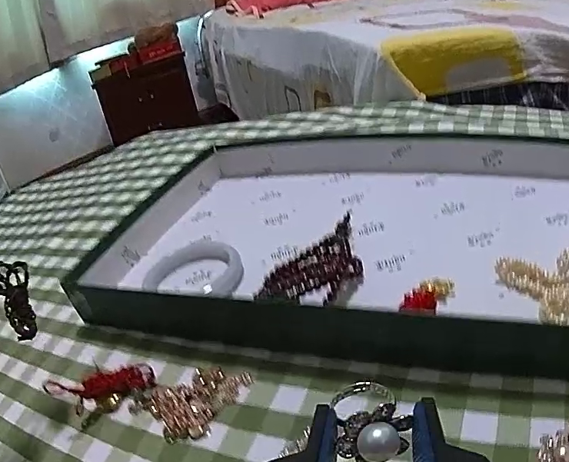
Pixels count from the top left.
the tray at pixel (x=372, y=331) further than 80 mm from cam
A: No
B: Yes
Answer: B
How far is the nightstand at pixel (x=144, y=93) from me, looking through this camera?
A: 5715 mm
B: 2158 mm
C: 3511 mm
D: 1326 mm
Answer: B
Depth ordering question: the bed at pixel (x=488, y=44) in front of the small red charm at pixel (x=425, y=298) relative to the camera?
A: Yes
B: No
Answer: B
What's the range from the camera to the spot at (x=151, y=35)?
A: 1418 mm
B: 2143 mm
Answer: B
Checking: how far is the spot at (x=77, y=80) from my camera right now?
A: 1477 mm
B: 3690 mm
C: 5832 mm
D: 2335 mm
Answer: D
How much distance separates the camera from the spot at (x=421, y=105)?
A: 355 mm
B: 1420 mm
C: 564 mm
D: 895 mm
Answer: C
